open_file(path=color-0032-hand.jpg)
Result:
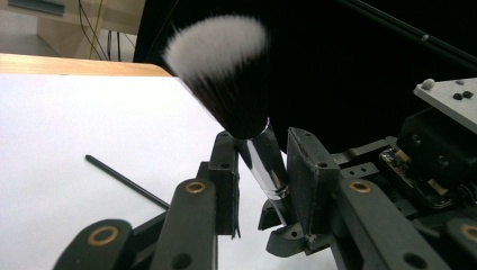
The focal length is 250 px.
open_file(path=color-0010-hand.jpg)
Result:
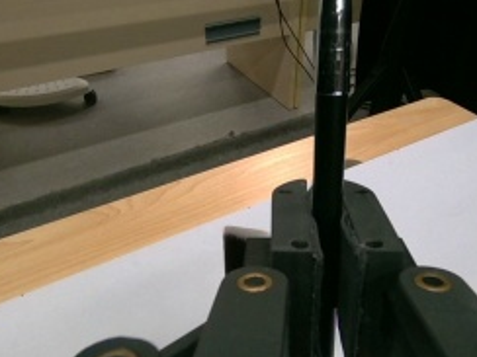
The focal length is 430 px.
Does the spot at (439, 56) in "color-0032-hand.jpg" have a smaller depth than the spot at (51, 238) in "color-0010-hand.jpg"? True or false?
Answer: false
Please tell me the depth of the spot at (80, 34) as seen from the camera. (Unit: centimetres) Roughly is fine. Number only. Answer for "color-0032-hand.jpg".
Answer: 144
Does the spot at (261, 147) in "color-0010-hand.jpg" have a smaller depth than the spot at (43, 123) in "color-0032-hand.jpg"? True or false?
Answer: false
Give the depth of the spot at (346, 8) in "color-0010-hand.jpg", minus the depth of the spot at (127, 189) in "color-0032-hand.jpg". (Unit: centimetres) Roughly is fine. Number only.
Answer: -18
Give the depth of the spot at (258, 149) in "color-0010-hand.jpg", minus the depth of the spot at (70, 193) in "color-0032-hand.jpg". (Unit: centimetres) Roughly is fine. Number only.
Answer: 136
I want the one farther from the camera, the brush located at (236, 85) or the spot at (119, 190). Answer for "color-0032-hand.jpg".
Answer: spot at (119, 190)
